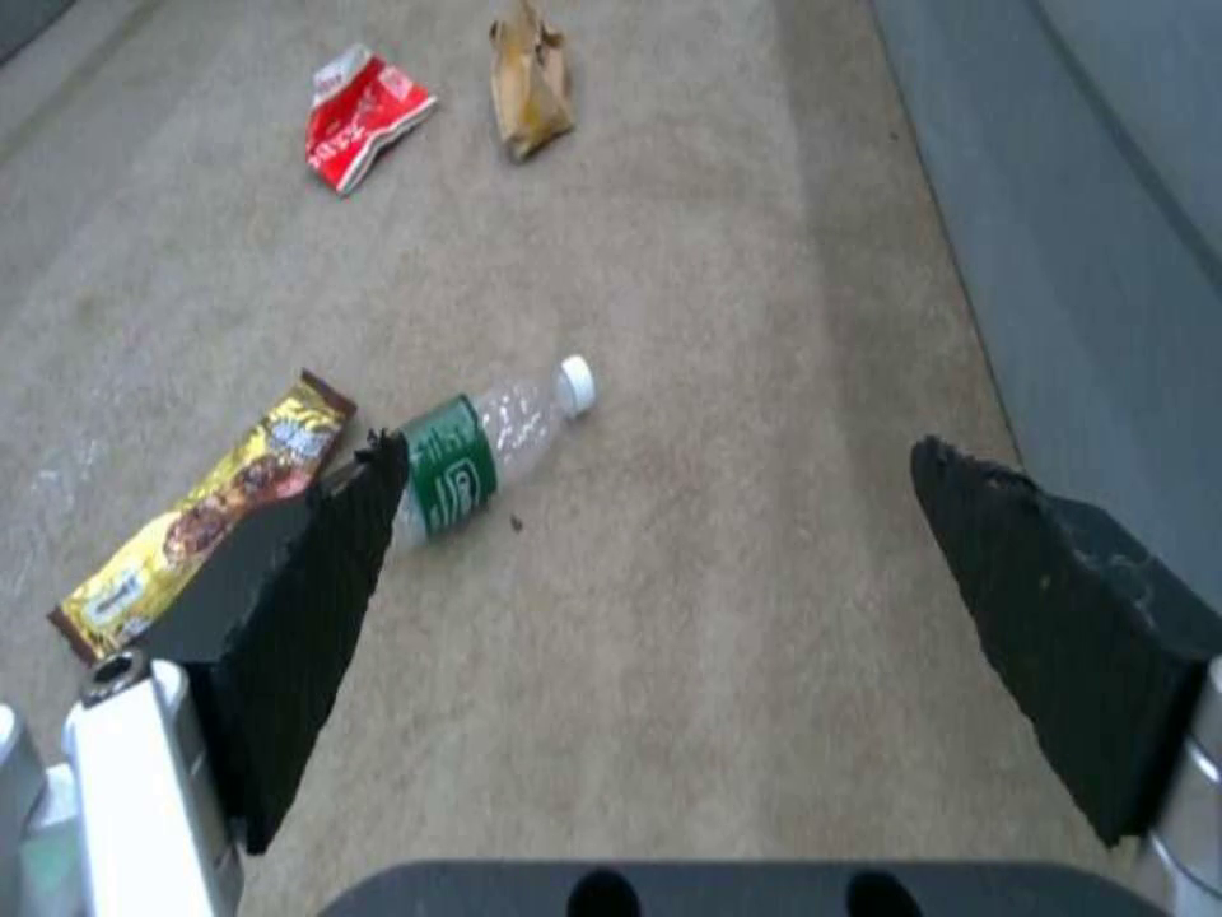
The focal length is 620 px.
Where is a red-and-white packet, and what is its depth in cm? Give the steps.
Position in the image: (367, 103)
Opposite edges: (308, 156), (397, 69)
Size in pixels = sqrt((397 - 308)**2 + (156 - 69)**2) = 124 px
Real size ~ 14.3 cm
Depth = focal length * real size / size in pixels = 620 * 14.3 / 124 = 71.5 cm
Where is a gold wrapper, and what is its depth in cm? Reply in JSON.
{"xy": [287, 447], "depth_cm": 47.7}
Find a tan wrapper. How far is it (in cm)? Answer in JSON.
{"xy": [532, 106], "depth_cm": 65.7}
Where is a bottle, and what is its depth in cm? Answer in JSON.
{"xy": [477, 447], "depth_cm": 40.9}
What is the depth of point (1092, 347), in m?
0.34
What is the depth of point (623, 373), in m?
0.51
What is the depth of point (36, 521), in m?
0.47
